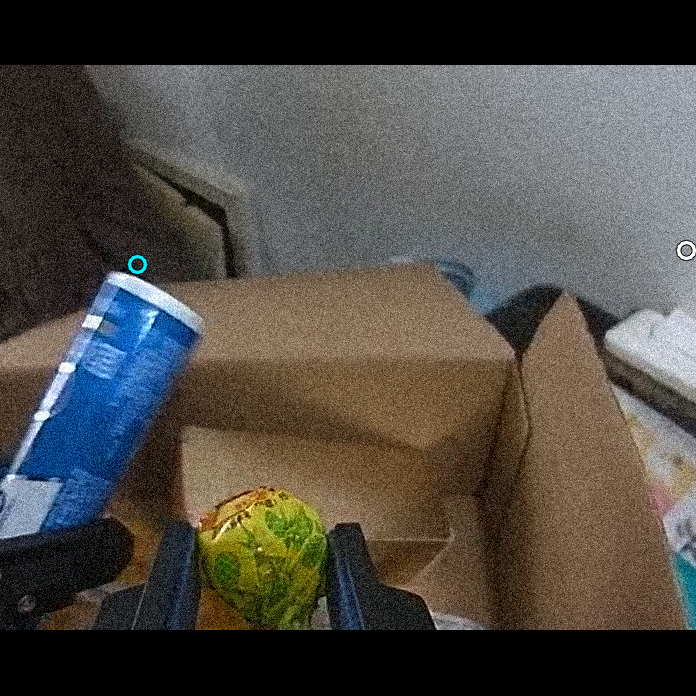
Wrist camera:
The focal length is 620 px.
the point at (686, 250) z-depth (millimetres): 346
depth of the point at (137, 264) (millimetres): 733
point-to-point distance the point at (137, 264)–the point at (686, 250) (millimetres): 617
